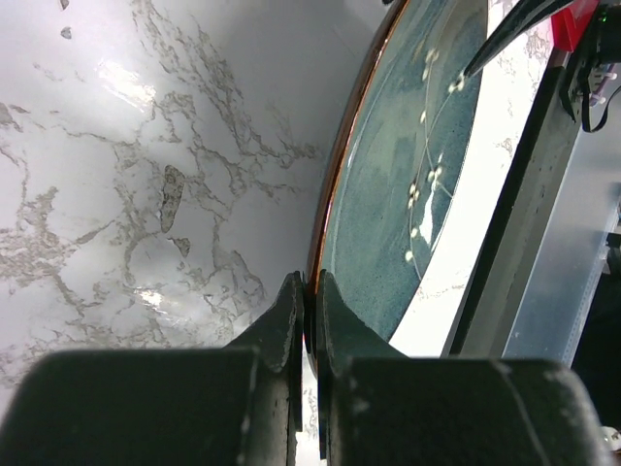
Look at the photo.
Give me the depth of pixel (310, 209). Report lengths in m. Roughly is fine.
About 0.21 meters.

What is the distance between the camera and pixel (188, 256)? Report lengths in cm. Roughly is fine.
It's roughly 17 centimeters from the lens.

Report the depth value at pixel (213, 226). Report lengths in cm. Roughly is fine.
It's roughly 17 centimeters from the lens.

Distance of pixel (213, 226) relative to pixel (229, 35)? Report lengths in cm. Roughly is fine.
approx 8 centimeters

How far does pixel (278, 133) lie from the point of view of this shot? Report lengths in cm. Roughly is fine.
Roughly 18 centimeters from the viewpoint.

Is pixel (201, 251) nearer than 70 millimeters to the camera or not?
nope

